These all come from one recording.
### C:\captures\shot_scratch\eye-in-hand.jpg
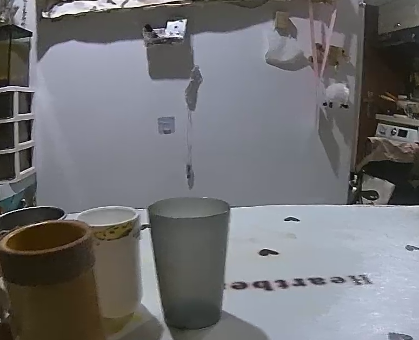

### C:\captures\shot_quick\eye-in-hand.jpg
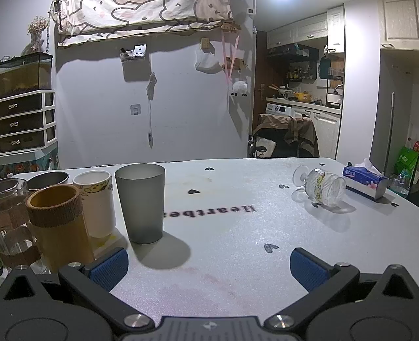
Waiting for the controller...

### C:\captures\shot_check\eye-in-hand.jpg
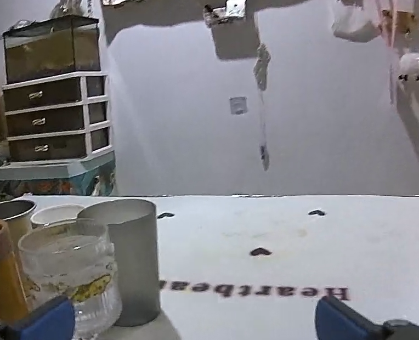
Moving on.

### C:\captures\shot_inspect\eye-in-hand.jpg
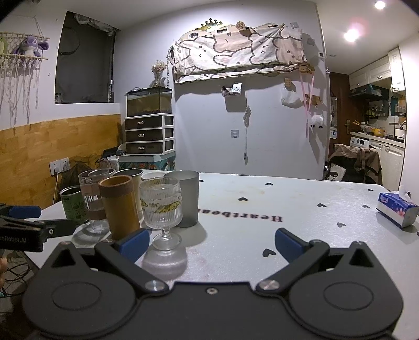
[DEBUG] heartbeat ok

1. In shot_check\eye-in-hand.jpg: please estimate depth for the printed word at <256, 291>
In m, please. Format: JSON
{"estimate_m": 0.43}
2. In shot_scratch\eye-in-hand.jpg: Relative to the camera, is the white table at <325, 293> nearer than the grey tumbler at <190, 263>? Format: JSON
{"estimate": false}
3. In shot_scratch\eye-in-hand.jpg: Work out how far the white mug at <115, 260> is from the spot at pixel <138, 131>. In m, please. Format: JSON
{"estimate_m": 1.03}
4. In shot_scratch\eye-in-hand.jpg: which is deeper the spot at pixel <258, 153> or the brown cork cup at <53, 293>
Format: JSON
{"estimate": "spot at pixel <258, 153>"}
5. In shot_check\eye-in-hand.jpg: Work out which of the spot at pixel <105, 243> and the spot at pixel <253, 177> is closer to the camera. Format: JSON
{"estimate": "spot at pixel <105, 243>"}
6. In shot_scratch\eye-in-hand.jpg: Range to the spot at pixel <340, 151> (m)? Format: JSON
{"estimate_m": 1.40}
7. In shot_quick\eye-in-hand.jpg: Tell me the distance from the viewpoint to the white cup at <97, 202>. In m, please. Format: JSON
{"estimate_m": 0.34}
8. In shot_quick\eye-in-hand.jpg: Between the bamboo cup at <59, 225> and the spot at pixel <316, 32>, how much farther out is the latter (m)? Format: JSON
{"estimate_m": 1.98}
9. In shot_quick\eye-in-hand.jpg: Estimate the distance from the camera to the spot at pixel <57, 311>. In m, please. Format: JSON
{"estimate_m": 0.05}
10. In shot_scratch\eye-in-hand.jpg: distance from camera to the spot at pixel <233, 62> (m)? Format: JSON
{"estimate_m": 1.34}
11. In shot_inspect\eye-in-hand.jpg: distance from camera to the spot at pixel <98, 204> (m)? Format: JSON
{"estimate_m": 0.37}
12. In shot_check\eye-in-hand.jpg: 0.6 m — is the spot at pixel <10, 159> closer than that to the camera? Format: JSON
{"estimate": false}
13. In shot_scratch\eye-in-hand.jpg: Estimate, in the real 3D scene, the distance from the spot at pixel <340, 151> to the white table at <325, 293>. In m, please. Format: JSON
{"estimate_m": 1.05}
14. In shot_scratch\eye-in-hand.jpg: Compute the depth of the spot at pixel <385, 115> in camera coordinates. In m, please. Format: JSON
{"estimate_m": 3.30}
